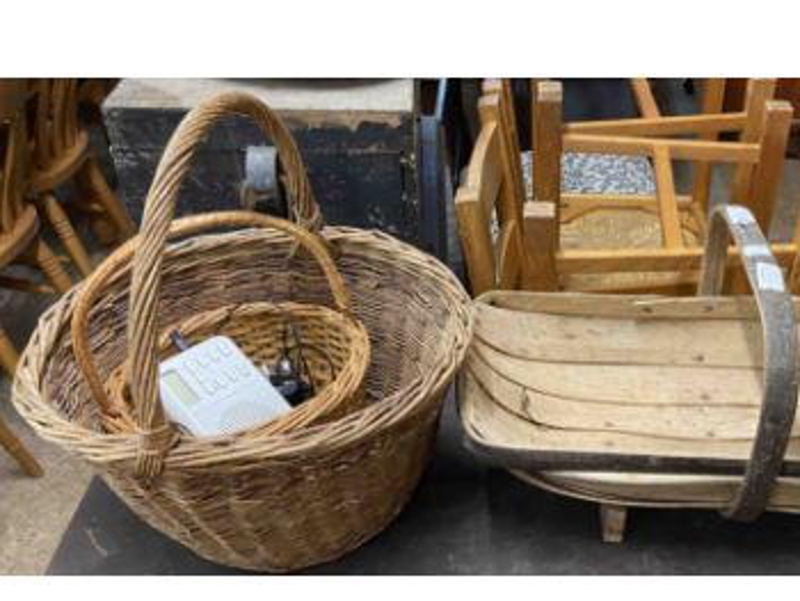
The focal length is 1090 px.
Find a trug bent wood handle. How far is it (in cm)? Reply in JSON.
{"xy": [773, 348], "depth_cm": 100.5}
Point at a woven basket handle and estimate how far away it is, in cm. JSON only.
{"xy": [156, 250], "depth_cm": 94.0}
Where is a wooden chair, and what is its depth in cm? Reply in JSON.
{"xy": [542, 238], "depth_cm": 139.2}
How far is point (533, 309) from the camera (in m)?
1.350
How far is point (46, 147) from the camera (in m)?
2.026
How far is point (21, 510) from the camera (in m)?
1.787
